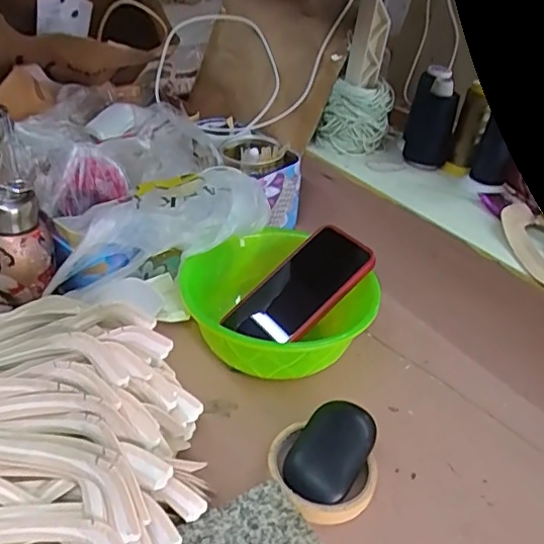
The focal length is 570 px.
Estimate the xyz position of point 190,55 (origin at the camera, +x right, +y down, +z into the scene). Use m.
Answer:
(-0.154, -0.411, 1.083)

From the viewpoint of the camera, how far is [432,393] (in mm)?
558

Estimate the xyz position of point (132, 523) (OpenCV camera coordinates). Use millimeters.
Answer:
(-89, 160, 364)

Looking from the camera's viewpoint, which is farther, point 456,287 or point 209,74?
point 209,74

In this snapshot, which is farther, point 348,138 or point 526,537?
point 348,138

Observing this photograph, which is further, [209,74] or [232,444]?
[209,74]

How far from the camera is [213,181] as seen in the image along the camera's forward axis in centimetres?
61.7

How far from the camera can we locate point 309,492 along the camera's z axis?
44.5cm

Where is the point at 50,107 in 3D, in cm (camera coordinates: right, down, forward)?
(-29.9, -22.1, 76.9)

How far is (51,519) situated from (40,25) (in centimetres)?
67.9

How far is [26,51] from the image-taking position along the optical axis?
0.76 meters

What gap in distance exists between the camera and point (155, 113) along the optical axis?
29.94 inches

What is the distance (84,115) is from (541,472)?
0.70 metres

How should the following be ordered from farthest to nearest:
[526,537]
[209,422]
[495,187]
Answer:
[495,187]
[209,422]
[526,537]

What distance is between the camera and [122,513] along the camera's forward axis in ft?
1.20

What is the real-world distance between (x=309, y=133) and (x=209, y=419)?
0.45 m

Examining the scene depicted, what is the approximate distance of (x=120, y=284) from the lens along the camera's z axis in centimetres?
59.2

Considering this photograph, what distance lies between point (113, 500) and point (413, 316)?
1.296 feet

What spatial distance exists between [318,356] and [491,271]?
25.0cm

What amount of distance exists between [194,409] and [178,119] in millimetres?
418

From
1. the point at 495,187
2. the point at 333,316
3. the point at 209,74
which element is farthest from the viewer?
the point at 209,74

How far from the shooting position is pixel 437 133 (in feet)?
2.47

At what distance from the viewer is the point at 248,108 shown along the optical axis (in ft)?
2.98
